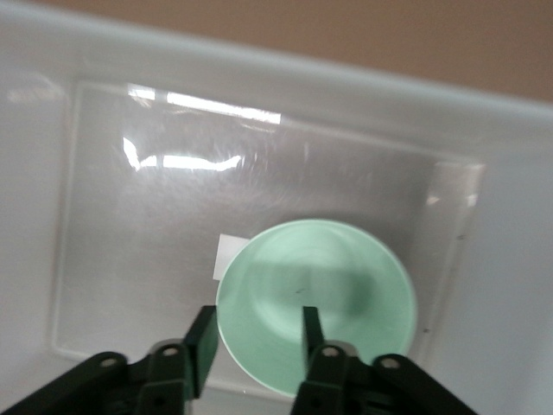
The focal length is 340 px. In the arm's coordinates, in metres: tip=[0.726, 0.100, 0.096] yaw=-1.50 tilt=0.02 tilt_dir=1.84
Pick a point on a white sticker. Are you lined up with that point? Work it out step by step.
White sticker: at (229, 246)
Going straight down, the gripper lands at: (267, 287)
Error right in the picture ≈ -0.028 m
Error up in the picture ≈ 0.028 m
Picture right, in the arm's axes = (cos(yaw), sin(yaw)) = (cos(-1.50), sin(-1.50)) = (0.071, -0.997)
Picture up, in the arm's axes = (-sin(yaw), cos(yaw)) = (0.997, 0.071)
Move = error right × picture right + error up × picture up = -0.028 × (0.071, -0.997) + 0.028 × (0.997, 0.071) = (0.026, 0.030) m
Target = tip + move = (0.726, 0.100) + (0.026, 0.030) = (0.752, 0.130) m
Distance to move = √(0.026² + 0.030²) = 0.040 m
Lined up (within 0.02 m)? 0.040 ≥ 0.02, so no
